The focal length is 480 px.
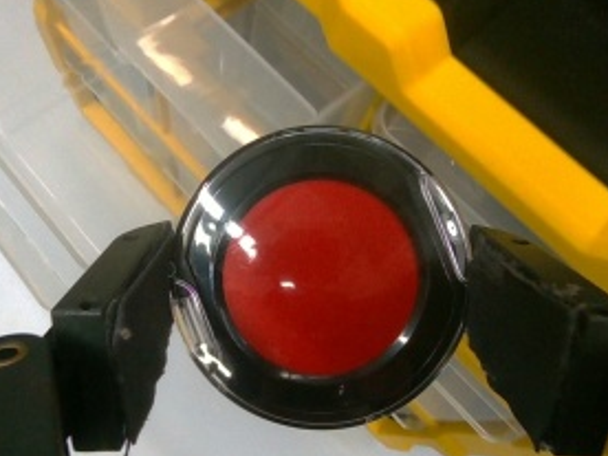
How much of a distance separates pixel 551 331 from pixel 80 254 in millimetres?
386

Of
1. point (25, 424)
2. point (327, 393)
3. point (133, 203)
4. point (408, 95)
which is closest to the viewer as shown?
point (25, 424)

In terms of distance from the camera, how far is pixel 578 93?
0.393 feet

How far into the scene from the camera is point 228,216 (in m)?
0.085

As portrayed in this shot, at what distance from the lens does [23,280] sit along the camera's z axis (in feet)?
1.226

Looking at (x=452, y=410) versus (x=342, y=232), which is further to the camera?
(x=452, y=410)

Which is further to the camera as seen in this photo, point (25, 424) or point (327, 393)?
point (327, 393)

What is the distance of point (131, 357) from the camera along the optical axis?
2.80 inches

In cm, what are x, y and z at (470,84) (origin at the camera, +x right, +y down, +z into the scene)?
(3.9, -3.4, 11.6)

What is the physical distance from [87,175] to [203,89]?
248 mm

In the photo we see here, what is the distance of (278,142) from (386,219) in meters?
0.023

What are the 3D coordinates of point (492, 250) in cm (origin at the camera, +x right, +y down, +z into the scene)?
(3.3, 0.4, 8.7)

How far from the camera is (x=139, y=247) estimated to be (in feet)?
0.275

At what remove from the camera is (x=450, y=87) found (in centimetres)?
11.5

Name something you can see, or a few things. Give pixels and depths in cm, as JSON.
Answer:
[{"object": "red-centred round disc", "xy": [320, 278], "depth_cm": 8.4}]

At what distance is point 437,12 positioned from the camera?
0.366 feet

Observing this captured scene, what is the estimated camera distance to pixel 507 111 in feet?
0.378

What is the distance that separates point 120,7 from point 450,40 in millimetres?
164
